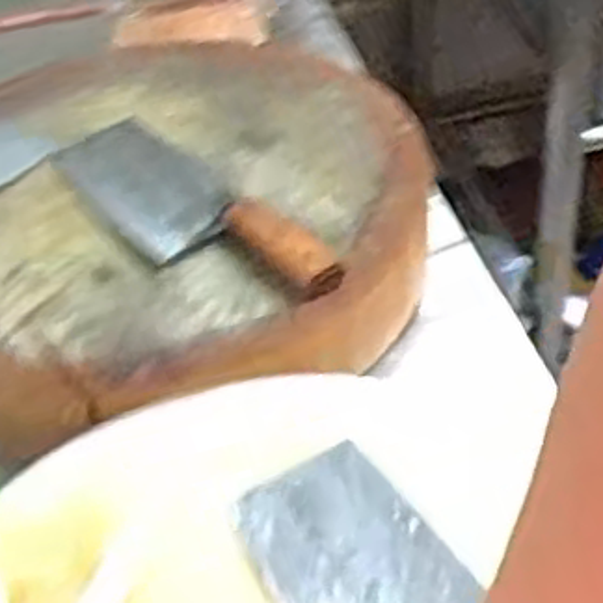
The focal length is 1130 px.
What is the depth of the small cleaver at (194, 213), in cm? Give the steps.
Edges: (72, 144), (312, 300)
Physical size ≈ 22.5 cm
Size in the image = √((312 − 72)² + (300 − 144)²) = 286 px
Depth = focal length × physical size ÷ size in the image = 1130 × 22.5 ÷ 286 = 88.9 cm
